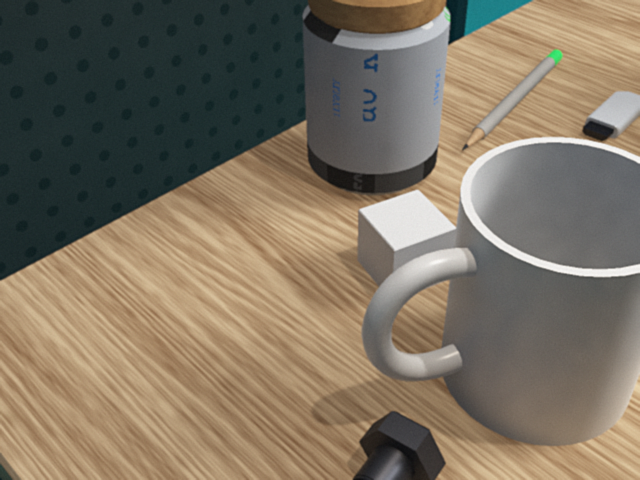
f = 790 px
Say how far the plug at (613,116) is from the pen at (513,98). Use a full sentence.
Answer: The 3D distance between the plug at (613,116) and the pen at (513,98) comes to 5.5 centimetres.
Report the depth value at the mug at (524,310). Use a full sentence.
Answer: Relative to the camera, the mug at (524,310) sits at a depth of 24.7 centimetres.
what is distance of the pen at (513,98) to the camera
Use a full sentence.
Answer: Measured from the camera, the pen at (513,98) is 45.1 centimetres away.
Which is nearer to the camera, would you say: the cube at (400,234) or the plug at (613,116)? Use a full sentence.
Answer: Of the cube at (400,234) and the plug at (613,116), the lower depth value goes to the cube.
I want to know how far the spot at pixel (394,10) is from the camera. Use a full sentence.
Answer: The camera sees the spot at pixel (394,10) at a depth of 33.0 centimetres.
Give the depth of the spot at pixel (589,361) relative to the camera. Use a full sentence.
Answer: The image puts the spot at pixel (589,361) at a depth of 25.4 centimetres.
how far between the cube at (400,234) and the spot at pixel (589,361)
Use a full sentence.
Answer: The spot at pixel (589,361) lies at a distance from the cube at (400,234) of about 10.0 centimetres.
Which one is more distant from the lens: the spot at pixel (247,32) or the spot at pixel (405,274)? Use a full sentence.
Answer: From the camera's viewpoint, the farther of the spot at pixel (247,32) and the spot at pixel (405,274) is the spot at pixel (247,32).
